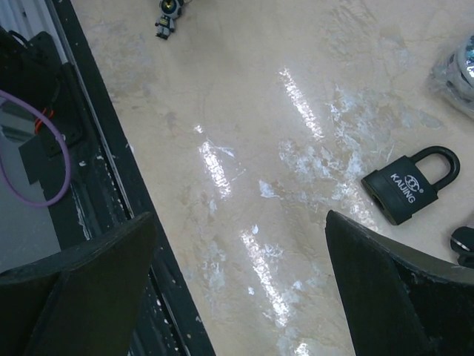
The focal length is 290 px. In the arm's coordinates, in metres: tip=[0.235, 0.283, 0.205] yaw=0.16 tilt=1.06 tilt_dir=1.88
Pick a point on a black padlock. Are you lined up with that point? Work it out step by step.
Black padlock: at (398, 188)
Spot straight below the gripper: (284, 225)
Error right in the picture ≈ 0.115 m
Error up in the picture ≈ 0.034 m
Picture right, in the arm's axes = (cos(yaw), sin(yaw)) = (cos(0.16), sin(0.16)) = (0.987, 0.159)
Picture up, in the arm's axes = (-sin(yaw), cos(yaw)) = (-0.159, 0.987)
Move = error right · picture right + error up · picture up = 0.115 · (0.987, 0.159) + 0.034 · (-0.159, 0.987) = (0.108, 0.052) m
Goal = tip + move = (0.235, 0.283) + (0.108, 0.052) = (0.343, 0.335) m
Length of the move = √(0.108² + 0.052²) = 0.120 m
Lined up (within 0.02 m)? 0.120 ≥ 0.02, so no
